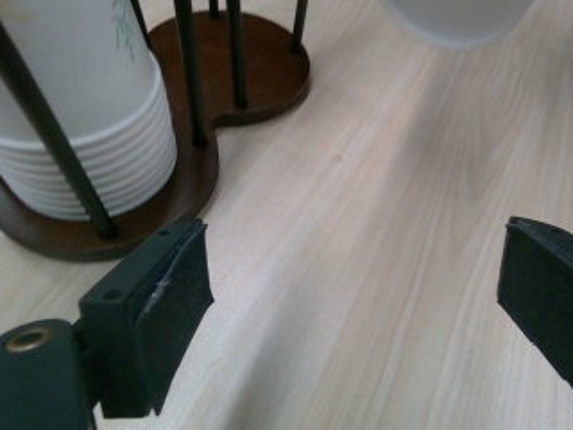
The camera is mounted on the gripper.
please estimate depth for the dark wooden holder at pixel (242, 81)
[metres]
Around 0.211 metres.
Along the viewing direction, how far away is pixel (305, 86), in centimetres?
24.8 centimetres, roughly.
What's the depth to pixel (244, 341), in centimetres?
Looks like 16.3 centimetres.
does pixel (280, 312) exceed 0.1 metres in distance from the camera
yes
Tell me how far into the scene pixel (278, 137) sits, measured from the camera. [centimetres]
It's roughly 22.9 centimetres from the lens.
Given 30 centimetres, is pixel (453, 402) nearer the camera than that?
yes
